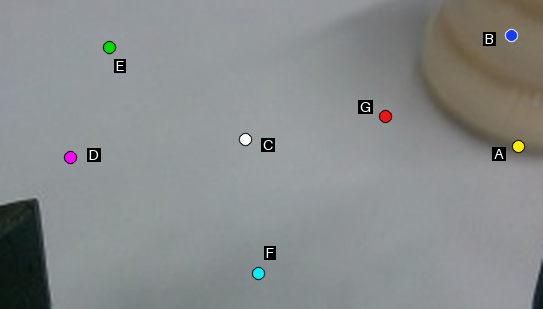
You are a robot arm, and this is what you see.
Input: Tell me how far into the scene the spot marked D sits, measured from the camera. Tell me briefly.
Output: Somewhere near 22.5 centimeters.
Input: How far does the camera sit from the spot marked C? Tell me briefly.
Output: Estimated at 23.5 centimeters.
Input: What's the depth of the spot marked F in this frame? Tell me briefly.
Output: 19.2 centimeters, roughly.
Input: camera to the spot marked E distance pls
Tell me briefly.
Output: 27.3 centimeters, roughly.
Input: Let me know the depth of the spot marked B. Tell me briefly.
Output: About 19.9 centimeters from the camera.
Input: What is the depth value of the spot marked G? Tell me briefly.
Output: I'd estimate 24.6 centimeters.
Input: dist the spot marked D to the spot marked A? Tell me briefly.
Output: Estimated: 20.7 centimeters.
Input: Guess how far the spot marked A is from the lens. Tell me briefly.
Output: That's 23.7 centimeters.
